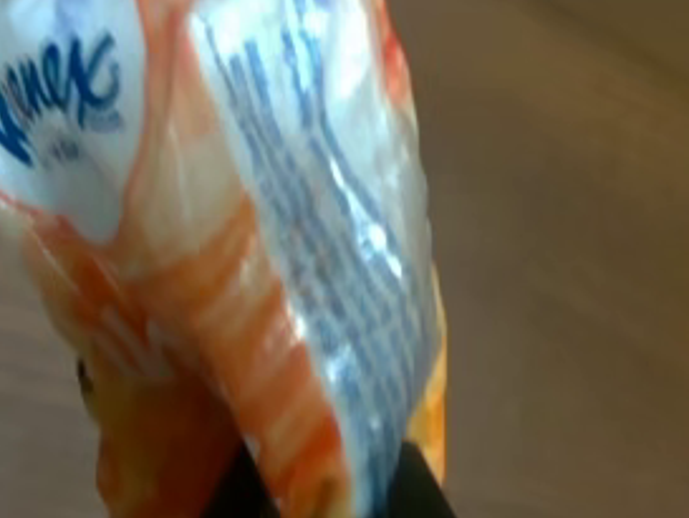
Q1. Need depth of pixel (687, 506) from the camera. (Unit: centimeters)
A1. Approx. 40.5 centimeters.

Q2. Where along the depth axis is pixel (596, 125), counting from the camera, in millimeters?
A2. Approx. 441 millimeters.

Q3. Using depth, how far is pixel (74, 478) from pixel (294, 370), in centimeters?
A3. Approx. 27.8 centimeters.

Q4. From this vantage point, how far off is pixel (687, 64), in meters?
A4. Approx. 0.465 meters.

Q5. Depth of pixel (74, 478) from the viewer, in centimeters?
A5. Approx. 32.5 centimeters.

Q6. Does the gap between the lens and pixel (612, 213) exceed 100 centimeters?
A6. No.

